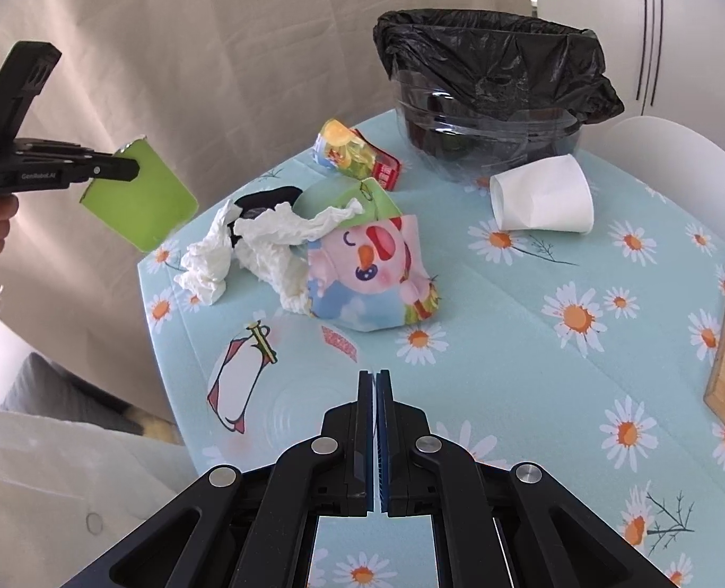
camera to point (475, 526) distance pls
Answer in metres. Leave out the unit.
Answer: 0.048
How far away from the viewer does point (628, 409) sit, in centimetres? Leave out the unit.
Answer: 16.8
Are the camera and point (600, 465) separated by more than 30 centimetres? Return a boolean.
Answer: False
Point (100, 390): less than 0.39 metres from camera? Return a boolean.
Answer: False
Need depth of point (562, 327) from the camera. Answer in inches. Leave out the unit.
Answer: 8.7
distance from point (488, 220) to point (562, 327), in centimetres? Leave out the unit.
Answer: 13.5
